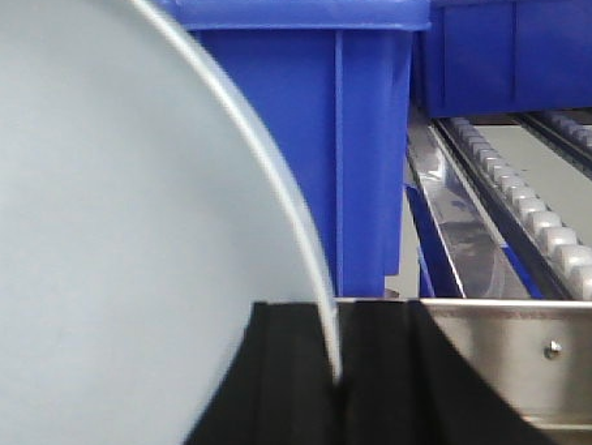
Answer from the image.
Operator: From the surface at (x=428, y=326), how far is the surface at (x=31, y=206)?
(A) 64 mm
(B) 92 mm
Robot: B
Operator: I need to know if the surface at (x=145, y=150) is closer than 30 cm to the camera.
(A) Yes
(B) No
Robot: A
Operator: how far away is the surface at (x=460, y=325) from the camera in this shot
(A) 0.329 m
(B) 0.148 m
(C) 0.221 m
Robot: A
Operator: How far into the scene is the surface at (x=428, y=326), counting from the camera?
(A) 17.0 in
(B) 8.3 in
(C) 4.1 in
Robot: C
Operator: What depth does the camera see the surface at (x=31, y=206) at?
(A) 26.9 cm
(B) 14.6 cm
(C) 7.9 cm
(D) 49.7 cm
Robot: B
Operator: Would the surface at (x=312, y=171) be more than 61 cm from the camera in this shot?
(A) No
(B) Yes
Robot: A
